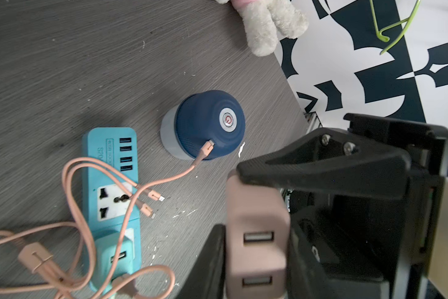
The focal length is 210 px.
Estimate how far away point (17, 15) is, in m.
0.22
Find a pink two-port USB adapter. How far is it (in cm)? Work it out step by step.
Location: (256, 248)
Opposite edges: (225, 237), (288, 237)
Apparent size = 288 - 225 = 63 px
Physical size ≈ 2.4 cm
Distance = focal length × physical size / apparent size = 210 × 2.4 / 63 = 8.0 cm
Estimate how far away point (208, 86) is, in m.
0.40
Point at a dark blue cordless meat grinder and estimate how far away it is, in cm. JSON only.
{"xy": [207, 124], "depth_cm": 24.5}
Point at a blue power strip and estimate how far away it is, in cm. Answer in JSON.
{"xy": [112, 198], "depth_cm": 22.7}
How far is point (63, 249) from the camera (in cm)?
21.6
